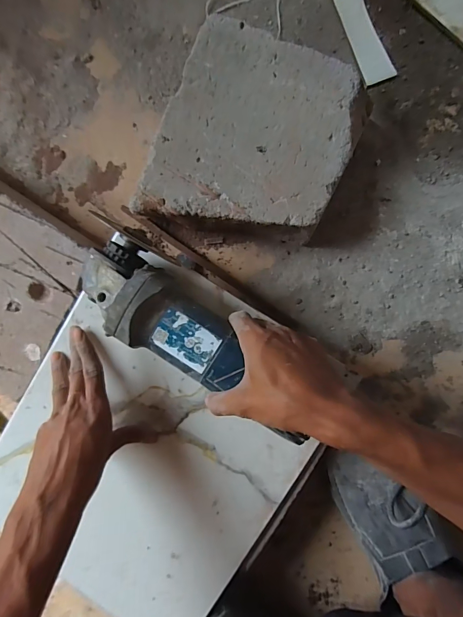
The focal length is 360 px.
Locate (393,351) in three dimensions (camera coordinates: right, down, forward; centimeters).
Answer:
(19.7, 5.3, 43.4)

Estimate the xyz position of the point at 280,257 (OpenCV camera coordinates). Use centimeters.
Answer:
(6.1, -6.5, 44.8)

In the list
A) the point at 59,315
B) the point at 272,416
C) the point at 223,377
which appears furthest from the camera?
the point at 59,315

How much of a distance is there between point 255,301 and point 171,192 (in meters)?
0.16

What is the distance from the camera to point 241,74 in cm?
36.8

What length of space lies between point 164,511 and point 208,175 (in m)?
0.36

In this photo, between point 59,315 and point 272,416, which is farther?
point 59,315

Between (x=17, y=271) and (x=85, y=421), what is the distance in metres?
0.20

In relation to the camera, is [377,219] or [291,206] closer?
[291,206]

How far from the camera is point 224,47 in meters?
0.37

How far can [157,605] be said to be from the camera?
0.39m

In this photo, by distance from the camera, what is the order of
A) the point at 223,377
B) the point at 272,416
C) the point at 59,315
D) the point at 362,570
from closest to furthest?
the point at 272,416 → the point at 223,377 → the point at 59,315 → the point at 362,570

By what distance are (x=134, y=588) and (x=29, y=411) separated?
22.7cm

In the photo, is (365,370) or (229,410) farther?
(365,370)

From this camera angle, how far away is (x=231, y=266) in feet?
1.50

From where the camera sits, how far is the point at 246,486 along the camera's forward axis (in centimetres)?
37.5

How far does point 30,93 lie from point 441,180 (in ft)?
1.73

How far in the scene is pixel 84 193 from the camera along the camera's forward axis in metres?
0.47

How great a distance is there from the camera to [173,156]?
38.2cm

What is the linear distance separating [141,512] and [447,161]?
528mm

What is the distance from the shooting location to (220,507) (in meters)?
0.38

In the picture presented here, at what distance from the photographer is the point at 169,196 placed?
0.39m

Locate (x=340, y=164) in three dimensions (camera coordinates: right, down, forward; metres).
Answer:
(0.111, -0.146, 0.362)
